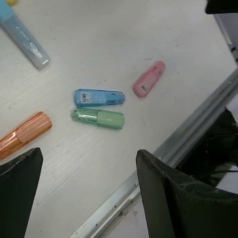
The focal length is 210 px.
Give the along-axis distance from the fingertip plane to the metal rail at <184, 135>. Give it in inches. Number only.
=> 6.9
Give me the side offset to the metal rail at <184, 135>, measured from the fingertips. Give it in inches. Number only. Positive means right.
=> +7.1
